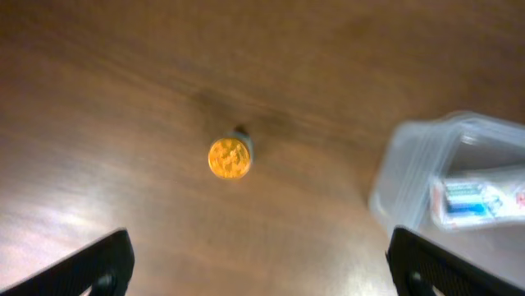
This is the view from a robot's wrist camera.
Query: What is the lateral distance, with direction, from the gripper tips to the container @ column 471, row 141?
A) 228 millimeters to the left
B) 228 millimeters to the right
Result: B
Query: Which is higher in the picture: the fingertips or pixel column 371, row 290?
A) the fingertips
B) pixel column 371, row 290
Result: A
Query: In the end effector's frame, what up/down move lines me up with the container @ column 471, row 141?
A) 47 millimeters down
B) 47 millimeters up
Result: A
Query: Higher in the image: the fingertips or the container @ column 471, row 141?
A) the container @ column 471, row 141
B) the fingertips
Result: A
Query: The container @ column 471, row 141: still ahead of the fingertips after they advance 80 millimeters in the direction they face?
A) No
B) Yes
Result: B
